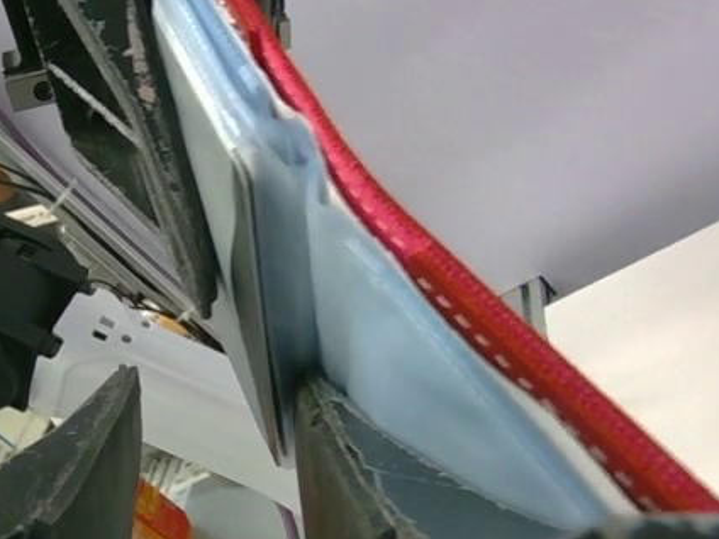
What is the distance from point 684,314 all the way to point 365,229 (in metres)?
0.516

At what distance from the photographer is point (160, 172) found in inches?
5.48

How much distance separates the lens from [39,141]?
0.655m

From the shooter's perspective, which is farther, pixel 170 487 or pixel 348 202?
pixel 170 487

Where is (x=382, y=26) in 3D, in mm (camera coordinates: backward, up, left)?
(-585, 187, -15)

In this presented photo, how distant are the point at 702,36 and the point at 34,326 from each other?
0.498 metres

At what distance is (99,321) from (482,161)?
1.241 feet

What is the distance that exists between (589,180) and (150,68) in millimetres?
560

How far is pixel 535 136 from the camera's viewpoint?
2.072 feet

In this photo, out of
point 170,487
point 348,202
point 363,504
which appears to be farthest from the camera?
point 170,487

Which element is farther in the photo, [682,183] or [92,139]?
[682,183]

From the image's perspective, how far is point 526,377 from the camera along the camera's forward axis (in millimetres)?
93

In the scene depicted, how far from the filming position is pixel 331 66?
0.608 metres

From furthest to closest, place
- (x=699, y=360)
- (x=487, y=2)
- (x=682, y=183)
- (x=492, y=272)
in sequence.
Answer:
(x=492, y=272)
(x=682, y=183)
(x=487, y=2)
(x=699, y=360)

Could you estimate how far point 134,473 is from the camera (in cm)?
12.6

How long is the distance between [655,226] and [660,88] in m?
0.122

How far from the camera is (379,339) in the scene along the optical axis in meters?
0.110

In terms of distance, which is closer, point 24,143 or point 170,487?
point 24,143

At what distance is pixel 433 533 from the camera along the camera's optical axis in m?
0.071

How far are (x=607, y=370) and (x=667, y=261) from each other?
10.5 cm

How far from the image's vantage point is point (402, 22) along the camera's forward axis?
0.583 metres

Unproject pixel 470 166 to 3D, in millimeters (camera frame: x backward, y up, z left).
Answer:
(-652, 86, -90)

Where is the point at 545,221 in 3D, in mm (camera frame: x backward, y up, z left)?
(-677, 41, -156)
